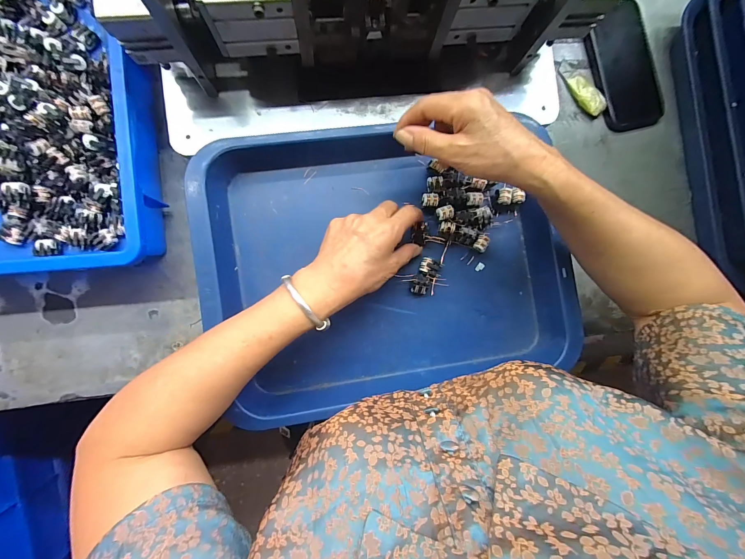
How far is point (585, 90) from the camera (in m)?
0.414
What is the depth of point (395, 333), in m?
0.316
